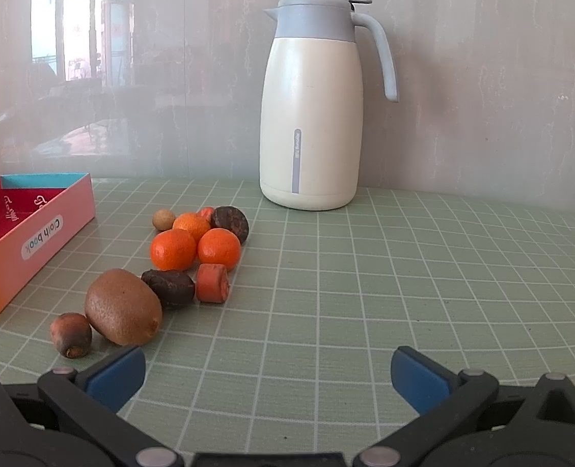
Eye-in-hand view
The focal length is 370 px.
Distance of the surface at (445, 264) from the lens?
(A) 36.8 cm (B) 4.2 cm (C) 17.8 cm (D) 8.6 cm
A
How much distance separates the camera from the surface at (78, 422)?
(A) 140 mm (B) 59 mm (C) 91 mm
B
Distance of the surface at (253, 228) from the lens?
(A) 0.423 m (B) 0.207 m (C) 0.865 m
A
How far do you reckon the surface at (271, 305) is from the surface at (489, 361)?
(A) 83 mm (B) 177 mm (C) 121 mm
B
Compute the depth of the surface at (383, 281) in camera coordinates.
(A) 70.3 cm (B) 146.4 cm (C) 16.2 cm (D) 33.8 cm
D
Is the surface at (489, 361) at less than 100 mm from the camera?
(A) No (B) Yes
A
